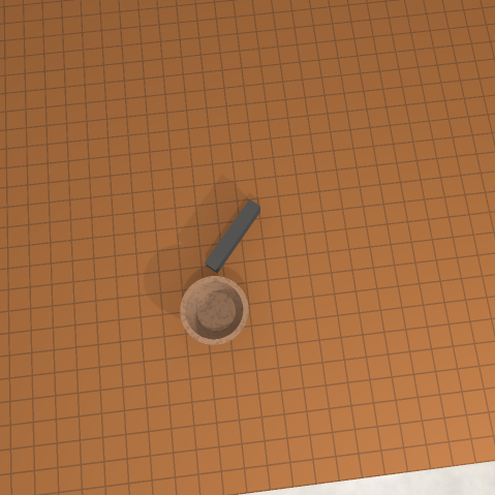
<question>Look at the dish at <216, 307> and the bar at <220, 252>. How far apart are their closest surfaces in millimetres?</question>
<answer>7 millimeters.</answer>
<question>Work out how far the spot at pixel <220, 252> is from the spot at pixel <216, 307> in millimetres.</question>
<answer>51 millimeters.</answer>
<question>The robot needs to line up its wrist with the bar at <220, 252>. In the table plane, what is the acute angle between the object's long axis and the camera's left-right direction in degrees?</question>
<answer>56°.</answer>
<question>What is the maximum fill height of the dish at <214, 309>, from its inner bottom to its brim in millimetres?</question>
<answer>20 millimeters.</answer>
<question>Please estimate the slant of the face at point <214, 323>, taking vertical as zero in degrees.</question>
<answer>89°.</answer>
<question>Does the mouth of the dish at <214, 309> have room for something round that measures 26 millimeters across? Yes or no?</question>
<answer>Yes.</answer>
